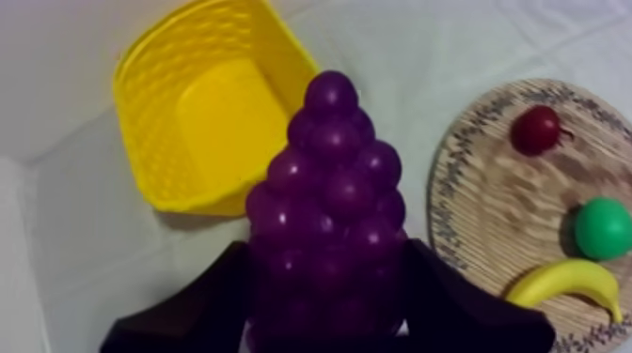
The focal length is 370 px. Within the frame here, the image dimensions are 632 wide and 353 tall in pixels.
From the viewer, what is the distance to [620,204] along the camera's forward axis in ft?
0.90

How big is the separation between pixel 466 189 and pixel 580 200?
146 millimetres

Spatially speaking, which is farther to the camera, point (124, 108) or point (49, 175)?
point (49, 175)

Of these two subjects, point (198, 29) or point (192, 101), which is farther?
point (192, 101)

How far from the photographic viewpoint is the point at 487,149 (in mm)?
368

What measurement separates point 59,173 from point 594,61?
0.82 metres

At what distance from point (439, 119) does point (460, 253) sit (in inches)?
6.07

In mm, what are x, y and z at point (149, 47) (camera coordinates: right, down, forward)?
(-195, -154, 373)

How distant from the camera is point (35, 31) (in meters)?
0.31

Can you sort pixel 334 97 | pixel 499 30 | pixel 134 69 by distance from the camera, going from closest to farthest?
pixel 334 97 < pixel 134 69 < pixel 499 30

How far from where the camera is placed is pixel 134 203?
42.5cm

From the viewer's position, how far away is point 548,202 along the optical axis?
1.118ft

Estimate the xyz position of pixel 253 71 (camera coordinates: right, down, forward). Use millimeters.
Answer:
(-80, -138, 449)

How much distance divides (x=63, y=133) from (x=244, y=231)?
357 mm

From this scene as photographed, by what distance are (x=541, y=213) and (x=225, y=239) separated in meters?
0.35

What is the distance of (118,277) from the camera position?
39.5 cm

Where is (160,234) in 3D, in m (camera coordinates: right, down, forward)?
(-0.186, 0.066, 0.405)

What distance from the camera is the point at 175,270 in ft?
1.27

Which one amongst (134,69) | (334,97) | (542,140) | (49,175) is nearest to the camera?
(334,97)

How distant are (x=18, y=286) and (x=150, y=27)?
0.43 metres

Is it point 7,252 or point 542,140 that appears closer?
point 542,140

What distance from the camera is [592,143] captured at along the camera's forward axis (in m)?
0.35

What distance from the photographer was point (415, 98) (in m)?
0.41
